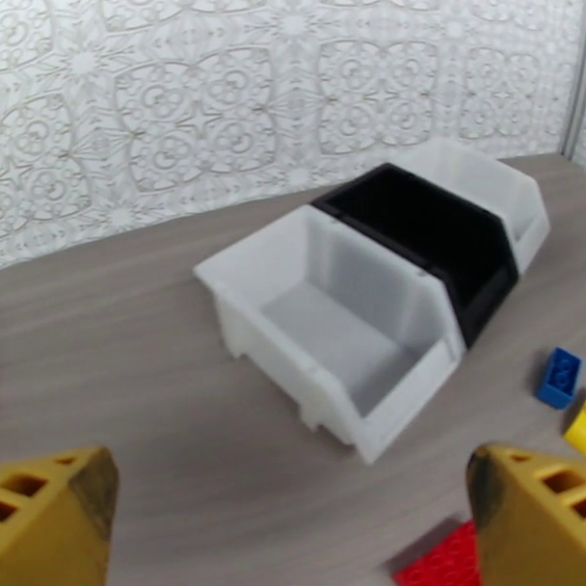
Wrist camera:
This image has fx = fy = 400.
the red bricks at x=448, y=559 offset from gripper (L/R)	9.9 centimeters right.
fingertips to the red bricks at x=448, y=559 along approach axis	2.6 centimeters.
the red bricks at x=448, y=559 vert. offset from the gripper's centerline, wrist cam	15.4 centimeters down.
